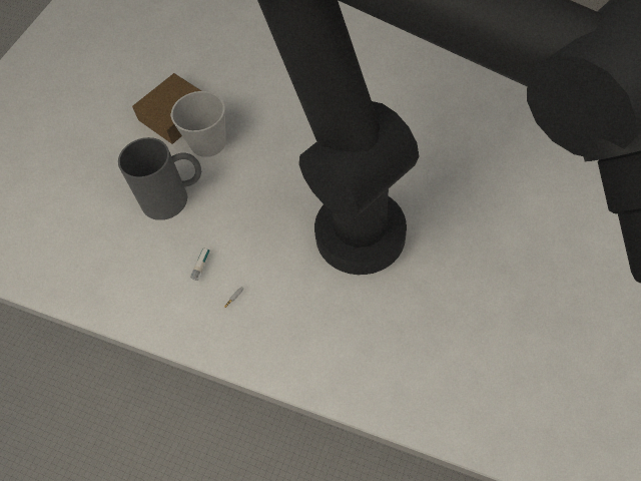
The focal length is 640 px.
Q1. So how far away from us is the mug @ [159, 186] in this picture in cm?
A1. The camera is separated from the mug @ [159, 186] by 96.3 cm.

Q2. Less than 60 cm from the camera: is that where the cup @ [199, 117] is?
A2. no

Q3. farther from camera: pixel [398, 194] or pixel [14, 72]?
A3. In terms of distance to the camera, between pixel [398, 194] and pixel [14, 72] the larger belongs to pixel [14, 72].

